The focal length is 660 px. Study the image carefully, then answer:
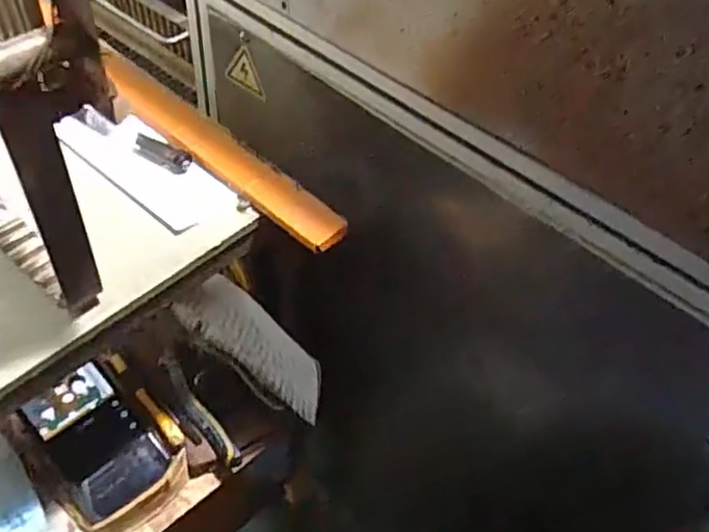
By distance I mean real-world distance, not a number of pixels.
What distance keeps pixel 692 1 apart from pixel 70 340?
385 millimetres

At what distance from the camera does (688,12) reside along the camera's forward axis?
11.88 inches

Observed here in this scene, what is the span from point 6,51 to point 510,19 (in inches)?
9.91

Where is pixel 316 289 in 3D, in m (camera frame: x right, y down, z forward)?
(-0.053, 0.033, 0.920)

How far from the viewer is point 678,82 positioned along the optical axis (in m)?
0.324

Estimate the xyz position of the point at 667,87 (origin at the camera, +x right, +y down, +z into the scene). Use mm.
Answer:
(157, -89, 330)

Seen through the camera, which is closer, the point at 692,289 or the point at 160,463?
the point at 692,289

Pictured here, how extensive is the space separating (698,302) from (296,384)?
1.134ft

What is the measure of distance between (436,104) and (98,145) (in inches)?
10.37

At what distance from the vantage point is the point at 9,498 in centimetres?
51.9

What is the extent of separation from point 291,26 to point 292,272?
18.80 inches

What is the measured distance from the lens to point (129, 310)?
42.5 centimetres

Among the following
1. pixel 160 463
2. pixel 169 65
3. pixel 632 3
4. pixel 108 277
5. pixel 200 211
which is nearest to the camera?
pixel 632 3

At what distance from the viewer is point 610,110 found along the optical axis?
357 millimetres

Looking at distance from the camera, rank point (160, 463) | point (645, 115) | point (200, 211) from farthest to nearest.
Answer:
point (160, 463) → point (200, 211) → point (645, 115)

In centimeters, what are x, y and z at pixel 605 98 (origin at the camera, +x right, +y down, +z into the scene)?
(13.6, -9.1, 35.5)

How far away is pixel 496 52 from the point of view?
38.4 centimetres

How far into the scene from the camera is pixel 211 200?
0.486 metres

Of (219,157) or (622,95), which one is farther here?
(219,157)

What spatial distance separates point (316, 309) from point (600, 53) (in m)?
0.634

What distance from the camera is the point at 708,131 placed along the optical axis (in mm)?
327

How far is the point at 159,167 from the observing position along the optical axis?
503mm

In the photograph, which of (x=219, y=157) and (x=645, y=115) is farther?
(x=219, y=157)
